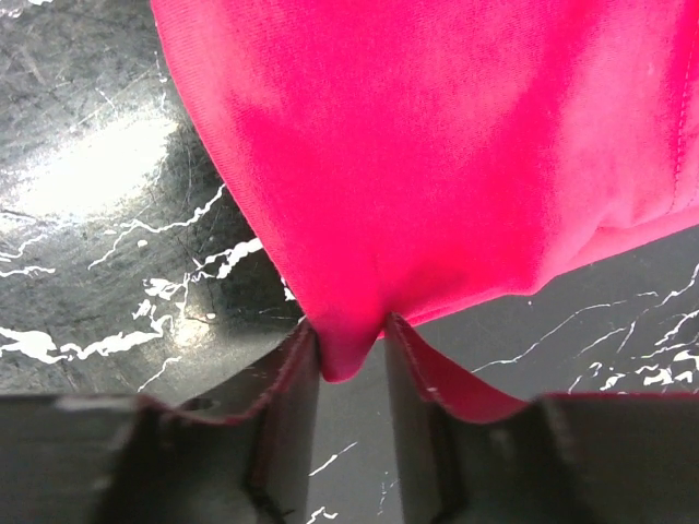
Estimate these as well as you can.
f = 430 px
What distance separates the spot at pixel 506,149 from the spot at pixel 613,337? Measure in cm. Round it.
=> 12 cm.
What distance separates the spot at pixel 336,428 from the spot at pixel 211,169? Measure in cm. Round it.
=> 11 cm.
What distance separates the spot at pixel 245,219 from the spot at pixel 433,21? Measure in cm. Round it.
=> 8 cm.
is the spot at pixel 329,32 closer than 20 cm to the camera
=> Yes.
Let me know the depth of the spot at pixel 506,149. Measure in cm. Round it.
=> 13 cm.
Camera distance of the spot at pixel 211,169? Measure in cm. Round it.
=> 12 cm.
